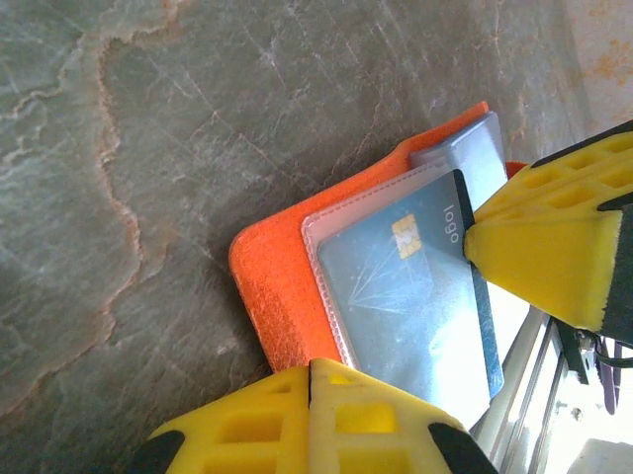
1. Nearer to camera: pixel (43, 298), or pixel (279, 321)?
pixel (43, 298)
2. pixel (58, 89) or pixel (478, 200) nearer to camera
pixel (58, 89)
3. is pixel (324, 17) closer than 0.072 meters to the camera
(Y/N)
N
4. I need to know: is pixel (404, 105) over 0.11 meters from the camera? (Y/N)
Y
